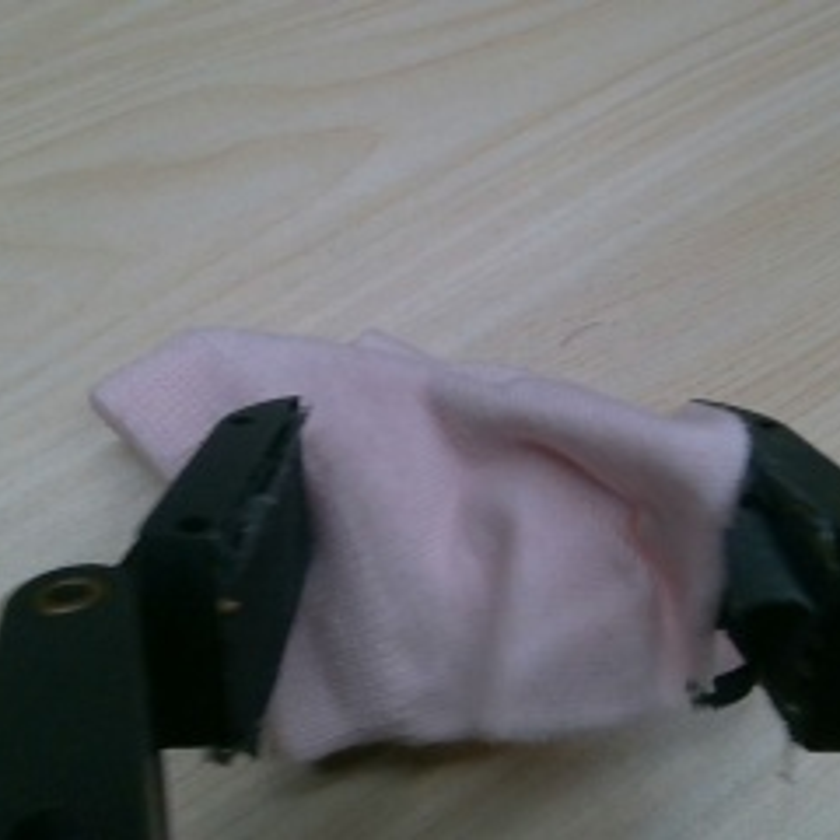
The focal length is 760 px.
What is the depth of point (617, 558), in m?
0.082
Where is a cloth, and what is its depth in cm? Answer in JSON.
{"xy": [519, 502], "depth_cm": 8.5}
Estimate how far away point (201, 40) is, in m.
0.163
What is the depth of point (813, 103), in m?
0.170
